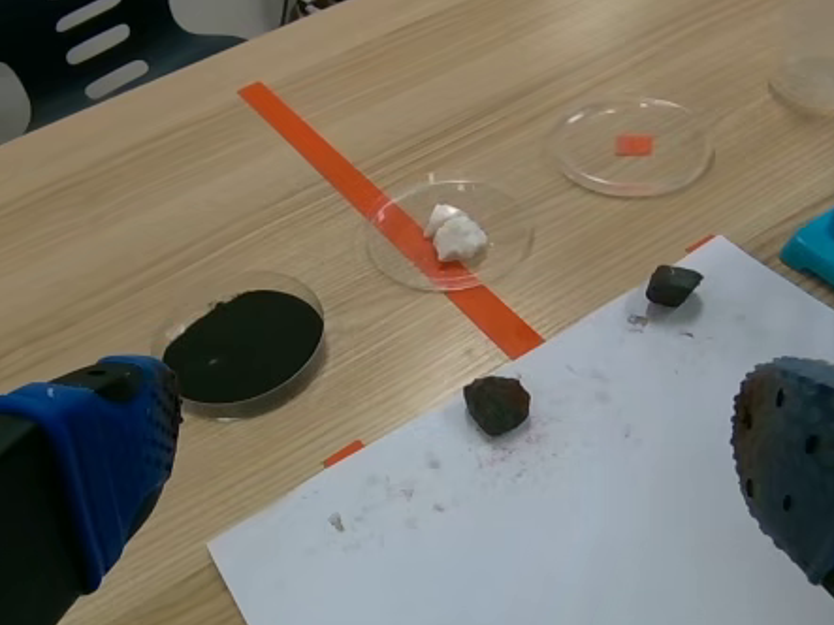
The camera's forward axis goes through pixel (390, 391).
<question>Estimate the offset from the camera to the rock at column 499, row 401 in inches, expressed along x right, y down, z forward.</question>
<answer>[1.9, 0.2, 12.7]</answer>
